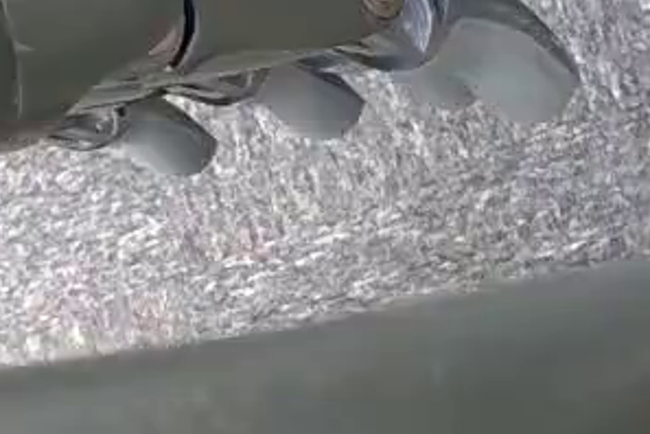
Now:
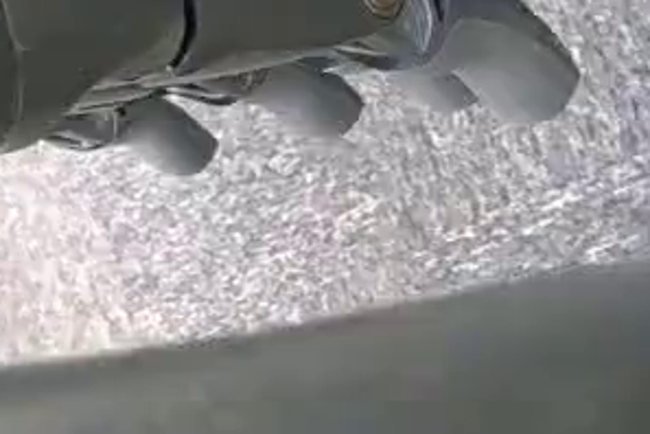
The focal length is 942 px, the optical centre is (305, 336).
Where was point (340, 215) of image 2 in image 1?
[124, 235]
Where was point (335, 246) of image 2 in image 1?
[118, 265]
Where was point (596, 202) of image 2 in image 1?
[361, 240]
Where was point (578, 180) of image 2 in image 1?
[347, 219]
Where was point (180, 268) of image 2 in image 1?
out of view
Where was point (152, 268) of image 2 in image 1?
out of view
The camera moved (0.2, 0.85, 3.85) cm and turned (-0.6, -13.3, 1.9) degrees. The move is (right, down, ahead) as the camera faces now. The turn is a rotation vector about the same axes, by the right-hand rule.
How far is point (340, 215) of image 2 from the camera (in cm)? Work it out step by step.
Match in image 1: (124, 235)
Lens distortion: small
Without the rotation = (124, 235) rotated by (0.6, 13.3, -1.9) degrees = (341, 229)
Parallax in y = 229 − 215 = 14 px
Pixels from centre = 229 − 336 = -107 px
Depth = (focal length × move down − pixels from centre × move ahead) ÷ parallax = (942 × 0.85 − (-107) × 3.85) ÷ 14 = (800.7 − (-411.95)) ÷ 14 = 1212.65 ÷ 14 = 86.6 cm
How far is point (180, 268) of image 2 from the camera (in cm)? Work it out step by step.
Match in image 1: out of view, so can't triangulate
Depth by eye ≈ 105.9 cm
